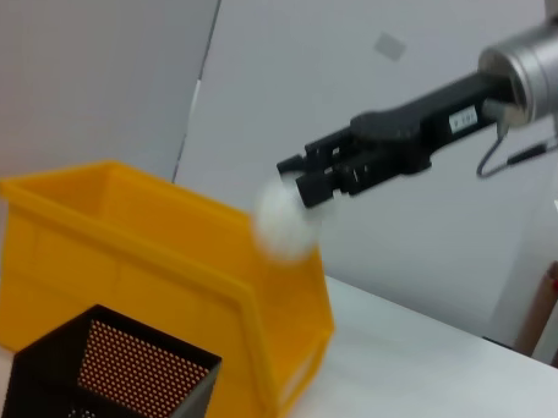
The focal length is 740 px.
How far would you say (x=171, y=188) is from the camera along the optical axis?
1.870 ft

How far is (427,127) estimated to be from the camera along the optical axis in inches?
18.44

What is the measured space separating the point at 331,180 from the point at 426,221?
383mm

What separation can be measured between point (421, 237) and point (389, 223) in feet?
0.13

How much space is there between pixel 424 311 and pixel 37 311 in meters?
0.50

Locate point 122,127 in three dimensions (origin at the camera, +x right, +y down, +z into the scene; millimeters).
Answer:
(-155, -81, 741)

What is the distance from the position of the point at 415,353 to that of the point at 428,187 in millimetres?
199

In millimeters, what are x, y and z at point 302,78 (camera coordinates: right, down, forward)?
(26, -146, 846)

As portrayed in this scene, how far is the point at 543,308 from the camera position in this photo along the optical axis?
8.518ft

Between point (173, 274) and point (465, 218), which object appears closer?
point (173, 274)

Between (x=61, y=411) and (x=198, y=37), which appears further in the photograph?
(x=198, y=37)

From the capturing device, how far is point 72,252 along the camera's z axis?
460 millimetres

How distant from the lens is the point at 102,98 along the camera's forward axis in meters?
0.68

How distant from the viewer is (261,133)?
2.860ft

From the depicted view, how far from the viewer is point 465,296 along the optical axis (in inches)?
33.24

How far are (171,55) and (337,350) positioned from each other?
1.161ft

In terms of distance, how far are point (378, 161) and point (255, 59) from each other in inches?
16.43

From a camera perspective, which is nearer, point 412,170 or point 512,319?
point 412,170

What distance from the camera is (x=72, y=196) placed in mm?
539

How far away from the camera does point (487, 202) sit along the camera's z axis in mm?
818

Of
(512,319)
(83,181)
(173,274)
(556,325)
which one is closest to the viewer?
(173,274)

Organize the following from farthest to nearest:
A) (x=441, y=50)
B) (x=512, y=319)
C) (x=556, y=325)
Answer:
(x=512, y=319) → (x=556, y=325) → (x=441, y=50)

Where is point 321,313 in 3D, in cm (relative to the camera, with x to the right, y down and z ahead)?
(3.1, 7.8, 55.4)
